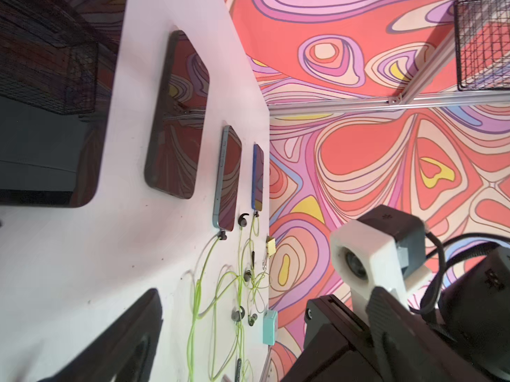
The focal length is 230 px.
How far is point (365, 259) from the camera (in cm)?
12.6
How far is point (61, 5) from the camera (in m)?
0.12
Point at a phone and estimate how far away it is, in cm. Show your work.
Location: (231, 144)
Opposite edges: (222, 229), (232, 128)
Size in the image = √((232 - 222)² + (229 - 128)²) = 101 px
Actual size ≈ 14.9 cm
Depth = focal length × actual size / size in the image = 230 × 14.9 / 101 = 33.9 cm
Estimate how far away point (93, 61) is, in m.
0.13
